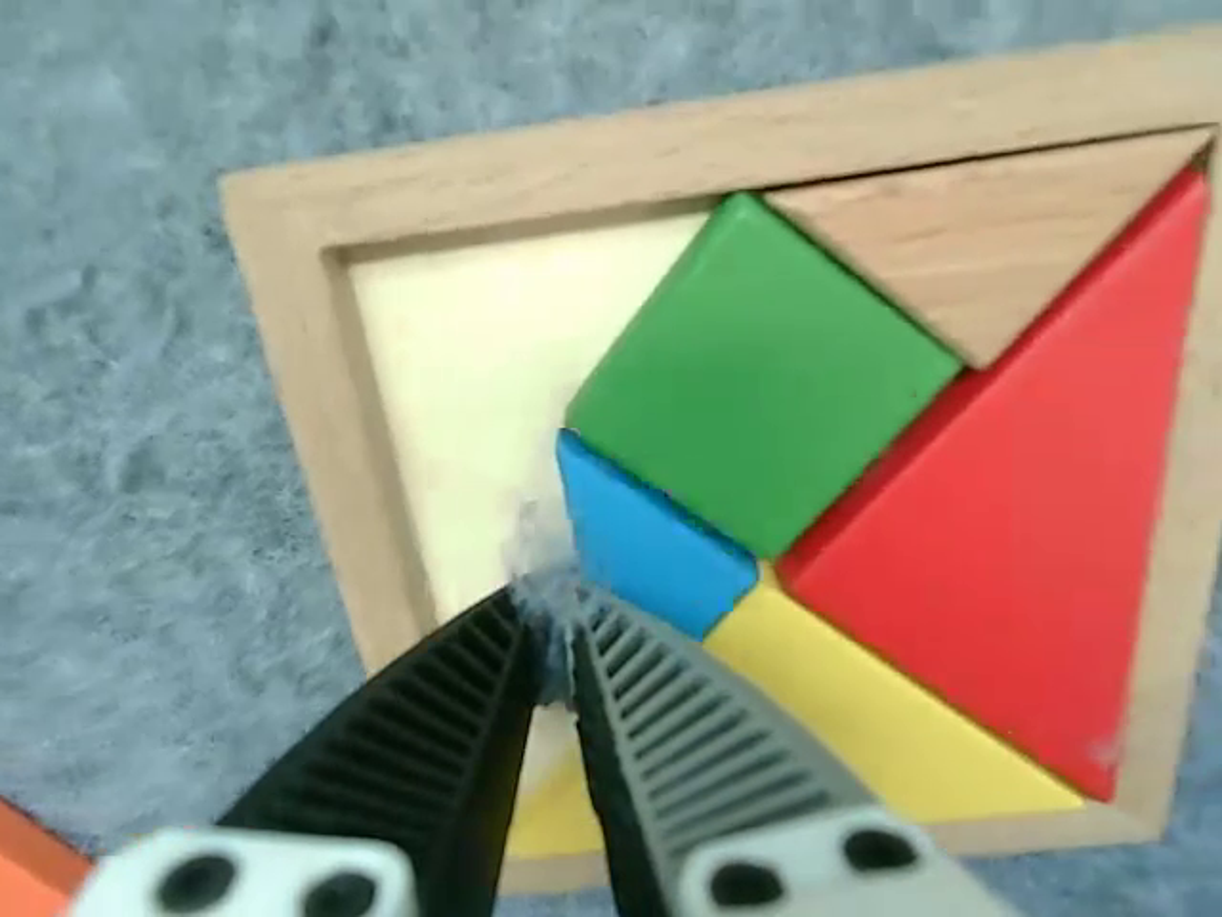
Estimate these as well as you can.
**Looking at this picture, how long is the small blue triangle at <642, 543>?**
About 2.7 centimeters.

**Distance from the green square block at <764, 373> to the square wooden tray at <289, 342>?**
About 5.8 centimeters.

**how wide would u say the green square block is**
About 3.4 centimeters.

